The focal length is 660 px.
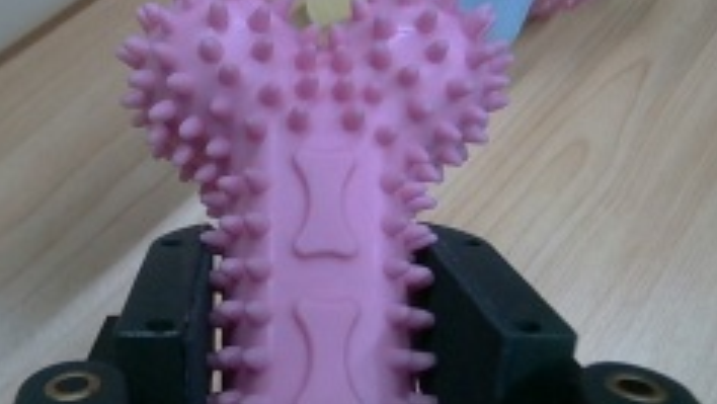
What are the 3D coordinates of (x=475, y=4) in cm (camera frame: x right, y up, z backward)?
(3.6, 6.2, -22.2)

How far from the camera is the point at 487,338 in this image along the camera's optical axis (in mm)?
78

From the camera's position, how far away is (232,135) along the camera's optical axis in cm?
9.5

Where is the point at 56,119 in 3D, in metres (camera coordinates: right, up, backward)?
(-0.093, 0.026, -0.193)

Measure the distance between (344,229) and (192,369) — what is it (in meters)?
0.028

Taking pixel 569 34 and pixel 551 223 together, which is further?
pixel 569 34

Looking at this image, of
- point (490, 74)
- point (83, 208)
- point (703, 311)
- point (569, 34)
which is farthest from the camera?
point (569, 34)

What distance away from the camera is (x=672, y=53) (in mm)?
269

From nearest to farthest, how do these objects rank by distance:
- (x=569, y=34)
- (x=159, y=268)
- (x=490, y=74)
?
(x=159, y=268)
(x=490, y=74)
(x=569, y=34)

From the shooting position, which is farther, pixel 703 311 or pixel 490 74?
pixel 703 311

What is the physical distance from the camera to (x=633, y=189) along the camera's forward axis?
0.237 meters

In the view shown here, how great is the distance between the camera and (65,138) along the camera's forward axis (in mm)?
192

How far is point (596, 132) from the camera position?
0.244m

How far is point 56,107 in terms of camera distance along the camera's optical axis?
19.5cm

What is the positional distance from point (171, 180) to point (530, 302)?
13.7 centimetres

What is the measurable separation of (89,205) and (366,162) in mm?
121

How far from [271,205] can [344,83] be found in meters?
0.021

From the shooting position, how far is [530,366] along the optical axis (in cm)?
7.6

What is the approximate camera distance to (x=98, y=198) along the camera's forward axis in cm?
18.7

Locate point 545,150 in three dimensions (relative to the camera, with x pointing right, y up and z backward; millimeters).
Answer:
(61, 17, -236)

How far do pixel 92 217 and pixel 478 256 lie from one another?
0.423ft

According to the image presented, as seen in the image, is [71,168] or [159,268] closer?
[159,268]

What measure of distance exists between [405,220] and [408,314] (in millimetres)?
13
